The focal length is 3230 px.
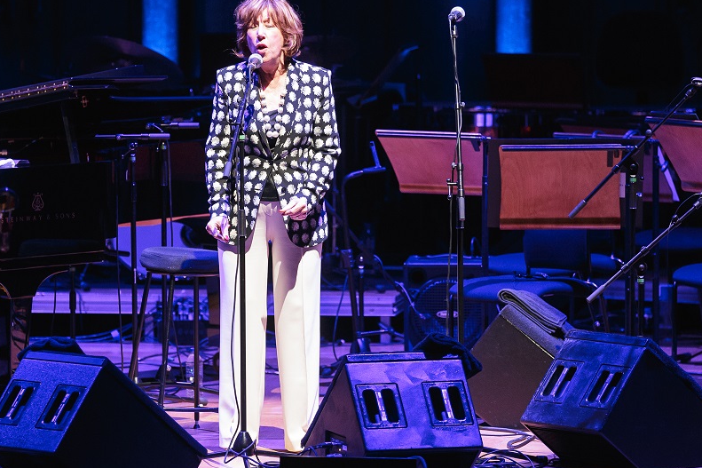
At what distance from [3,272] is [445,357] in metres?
2.24

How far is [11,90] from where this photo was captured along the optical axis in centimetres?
1244

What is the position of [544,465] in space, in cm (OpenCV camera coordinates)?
(69, 82, 1149)

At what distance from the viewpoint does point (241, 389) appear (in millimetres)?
11378

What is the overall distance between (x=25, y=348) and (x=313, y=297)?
66.8 inches

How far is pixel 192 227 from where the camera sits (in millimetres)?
18030

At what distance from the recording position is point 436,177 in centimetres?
1444

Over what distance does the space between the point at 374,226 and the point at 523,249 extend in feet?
7.31

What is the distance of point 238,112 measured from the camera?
11305mm

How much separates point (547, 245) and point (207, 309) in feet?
11.4

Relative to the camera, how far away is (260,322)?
37.6 feet

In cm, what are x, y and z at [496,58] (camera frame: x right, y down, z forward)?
(84, -102, 1874)

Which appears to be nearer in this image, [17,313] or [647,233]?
[17,313]

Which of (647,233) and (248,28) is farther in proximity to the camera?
(647,233)

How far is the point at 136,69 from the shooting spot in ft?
42.6

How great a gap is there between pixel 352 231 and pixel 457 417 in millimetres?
9246

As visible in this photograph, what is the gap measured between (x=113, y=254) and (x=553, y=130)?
6465 millimetres

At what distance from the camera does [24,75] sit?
2343 cm

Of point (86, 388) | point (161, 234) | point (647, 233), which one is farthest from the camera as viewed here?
point (647, 233)

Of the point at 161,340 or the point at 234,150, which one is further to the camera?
the point at 161,340

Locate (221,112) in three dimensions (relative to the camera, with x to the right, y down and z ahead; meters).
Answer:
(-0.46, -0.43, 11.42)

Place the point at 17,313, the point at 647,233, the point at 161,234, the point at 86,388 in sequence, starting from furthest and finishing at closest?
the point at 647,233 > the point at 161,234 > the point at 17,313 > the point at 86,388

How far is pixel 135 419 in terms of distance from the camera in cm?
1062
